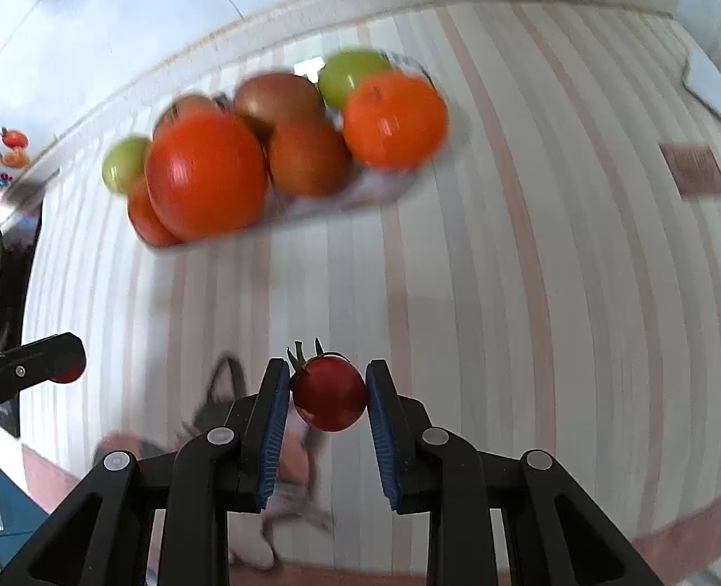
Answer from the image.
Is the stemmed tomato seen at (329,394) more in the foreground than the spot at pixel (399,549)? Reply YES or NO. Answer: YES
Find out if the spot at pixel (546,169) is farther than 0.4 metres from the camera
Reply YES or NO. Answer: NO
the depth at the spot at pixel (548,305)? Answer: approximately 190 millimetres
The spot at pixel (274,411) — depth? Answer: approximately 88 millimetres
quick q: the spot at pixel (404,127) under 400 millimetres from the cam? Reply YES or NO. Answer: YES
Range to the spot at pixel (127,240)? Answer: approximately 299 millimetres
